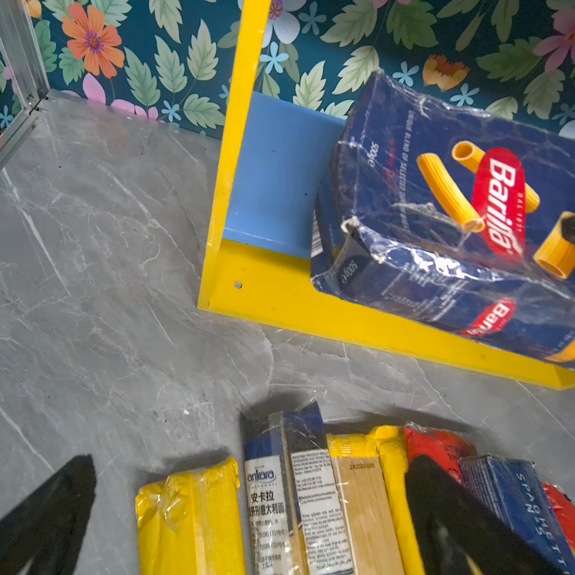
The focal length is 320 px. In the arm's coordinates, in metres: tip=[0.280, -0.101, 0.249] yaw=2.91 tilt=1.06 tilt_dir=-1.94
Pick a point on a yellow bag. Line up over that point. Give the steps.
Yellow bag: pixel (187, 510)
Going straight down, the gripper lands at: (191, 503)
Gap right in the picture ≈ -0.002 m
Gap up in the picture ≈ -0.004 m
Picture right, in the arm's axes = (cos(yaw), sin(yaw)) = (cos(2.91), sin(2.91)) = (-0.973, 0.230)
Picture up, in the arm's axes = (-sin(yaw), cos(yaw)) = (-0.230, -0.973)
Move = gap right * picture right + gap up * picture up = -0.002 * (-0.973, 0.230) + (-0.004) * (-0.230, -0.973) = (0.003, 0.003) m
New position = tip + move = (0.280, -0.101) + (0.003, 0.003) = (0.283, -0.098) m
Length of the move = sqrt(0.003^2 + 0.003^2) = 0.004 m
Already lined up (within 0.02 m)? 0.004 < 0.02, so yes
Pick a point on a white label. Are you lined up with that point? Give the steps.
White label: pixel (315, 482)
Going straight down, the gripper lands at: (191, 503)
Gap right in the picture ≈ 0.106 m
Gap up in the picture ≈ 0.014 m
Picture right, in the arm's axes = (cos(yaw), sin(yaw)) = (cos(2.91), sin(2.91)) = (-0.973, 0.230)
Picture up, in the arm's axes = (-sin(yaw), cos(yaw)) = (-0.230, -0.973)
Move = gap right * picture right + gap up * picture up = 0.106 * (-0.973, 0.230) + 0.014 * (-0.230, -0.973) = (-0.106, 0.011) m
New position = tip + move = (0.280, -0.101) + (-0.106, 0.011) = (0.174, -0.090) m
Length of the move = sqrt((-0.106)^2 + 0.011^2) = 0.107 m
Lined up (within 0.02 m)? 0.107 >= 0.02, so no
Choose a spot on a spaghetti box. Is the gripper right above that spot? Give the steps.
Spaghetti box: pixel (449, 186)
Going straight down, the gripper lands at: (191, 503)
Gap right in the picture ≈ 0.134 m
Gap up in the picture ≈ 0.155 m
Picture right, in the arm's axes = (cos(yaw), sin(yaw)) = (cos(2.91), sin(2.91)) = (-0.973, 0.230)
Picture up, in the arm's axes = (-sin(yaw), cos(yaw)) = (-0.230, -0.973)
Move = gap right * picture right + gap up * picture up = 0.134 * (-0.973, 0.230) + 0.155 * (-0.230, -0.973) = (-0.166, -0.120) m
New position = tip + move = (0.280, -0.101) + (-0.166, -0.120) = (0.114, -0.221) m
Length of the move = sqrt((-0.166)^2 + (-0.120)^2) = 0.205 m
Lined up (within 0.02 m)? 0.205 >= 0.02, so no
